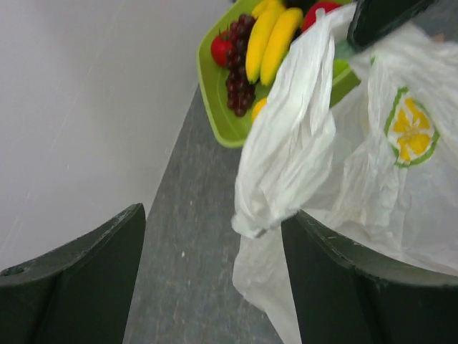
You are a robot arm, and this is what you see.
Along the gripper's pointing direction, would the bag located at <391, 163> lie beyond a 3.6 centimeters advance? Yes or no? yes
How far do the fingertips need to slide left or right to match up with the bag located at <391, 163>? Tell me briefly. Close to 11.4 centimeters right.
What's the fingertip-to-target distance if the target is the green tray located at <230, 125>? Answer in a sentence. That's about 42.4 centimeters.
